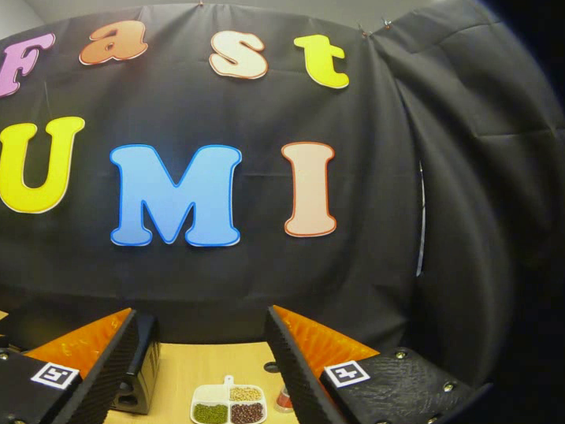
* **the spot at (258, 370) camera distance:** 20.7 inches
* **the spot at (379, 173) rearward offset from the spot at (163, 93):** 8.1 inches
* **camera range to the spot at (136, 127):** 20.5 inches
* **the spot at (339, 46) range from camera:** 28.2 inches
* **depth order the spot at (39, 138) vs the spot at (386, 186) - farther:** the spot at (386, 186)
* **Euclidean the spot at (386, 186)–the spot at (379, 173):** 2.0 inches
